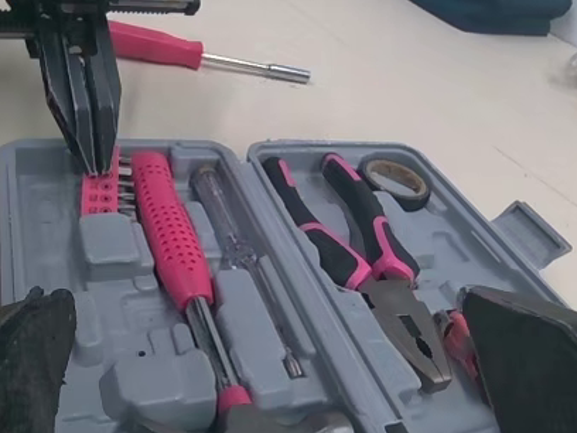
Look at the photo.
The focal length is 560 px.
<question>From where this photo was taken, how far away is pixel (460, 272)?</question>
<answer>303 mm from the camera.</answer>
<question>From where this photo was taken, how far away is the hammer at (168, 225)?</question>
<answer>250 mm from the camera.</answer>
<question>From where this photo was taken, how far away is the case at (36, 239)?</question>
<answer>237 mm from the camera.</answer>
